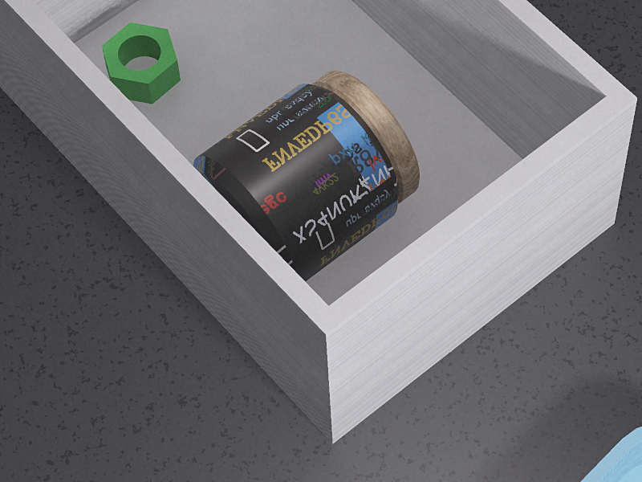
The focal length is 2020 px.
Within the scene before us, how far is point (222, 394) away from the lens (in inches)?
41.31

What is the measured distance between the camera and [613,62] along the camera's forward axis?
3.765 ft

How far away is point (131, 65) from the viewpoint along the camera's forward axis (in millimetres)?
1153

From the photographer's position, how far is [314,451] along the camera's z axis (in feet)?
3.38

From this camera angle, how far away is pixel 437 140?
1121 millimetres

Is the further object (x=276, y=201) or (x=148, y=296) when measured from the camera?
(x=148, y=296)

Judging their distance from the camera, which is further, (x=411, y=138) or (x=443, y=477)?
(x=411, y=138)

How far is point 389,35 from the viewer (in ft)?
3.80

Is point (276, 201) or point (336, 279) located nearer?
point (276, 201)

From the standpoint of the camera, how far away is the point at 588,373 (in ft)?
3.44

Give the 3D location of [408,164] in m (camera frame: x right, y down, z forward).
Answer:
(0.045, -0.040, 1.044)

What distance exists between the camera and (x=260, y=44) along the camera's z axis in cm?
115.8

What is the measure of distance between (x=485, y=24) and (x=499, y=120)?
74 mm

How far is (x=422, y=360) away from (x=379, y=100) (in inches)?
5.32

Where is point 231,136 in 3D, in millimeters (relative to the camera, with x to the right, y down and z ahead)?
(-46, -54, 1039)

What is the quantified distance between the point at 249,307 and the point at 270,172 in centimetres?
6.9

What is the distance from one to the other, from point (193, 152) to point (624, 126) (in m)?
0.25

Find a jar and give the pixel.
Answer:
(315, 169)
